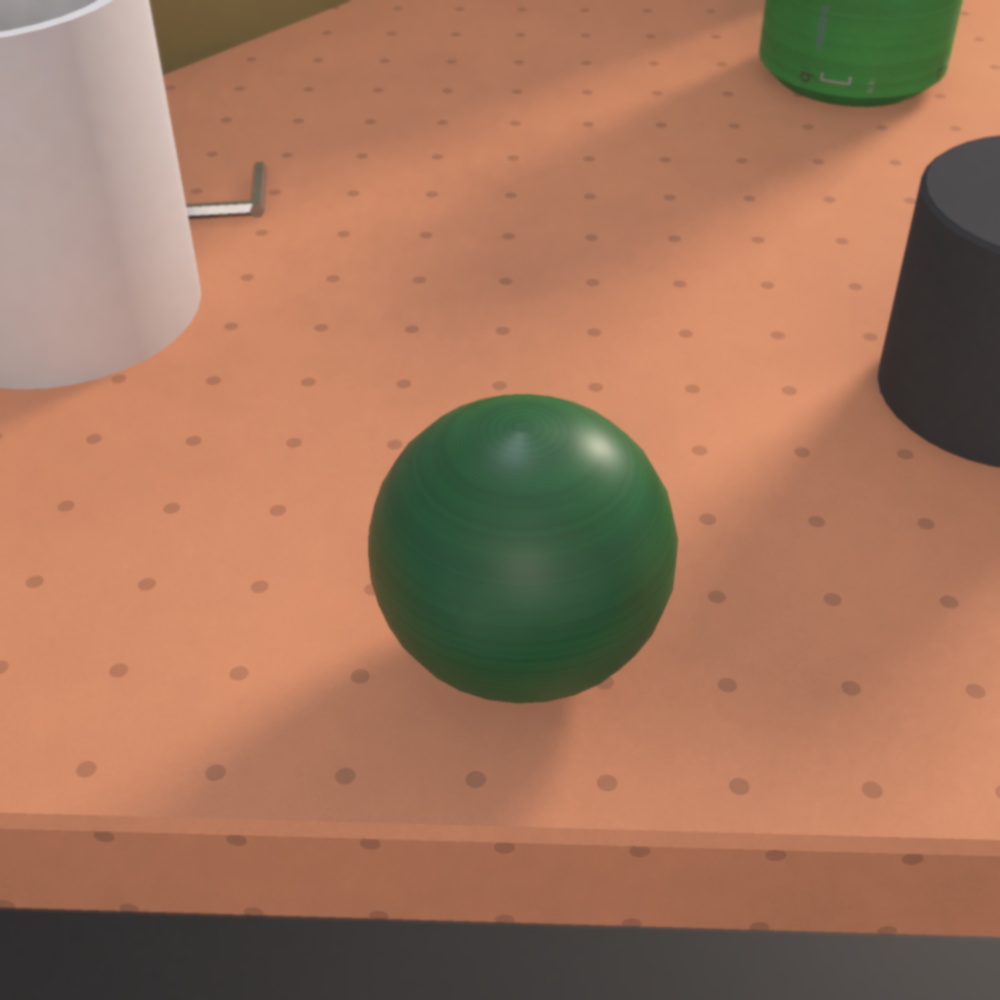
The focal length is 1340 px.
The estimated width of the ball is 54mm.
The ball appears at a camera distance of 218mm.
